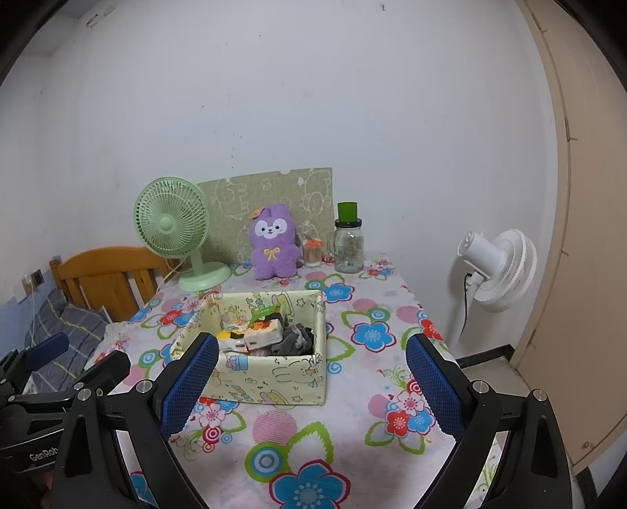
the white floor fan at (498, 266)–the green desk fan at (176, 231) distance ... 906 millimeters
the purple plush toy span across ... 131 millimeters
the green lid vs the green desk fan at (176, 231) closest ... The green desk fan
deeper of the purple plush toy and the pale yellow cartoon-print box ... The purple plush toy
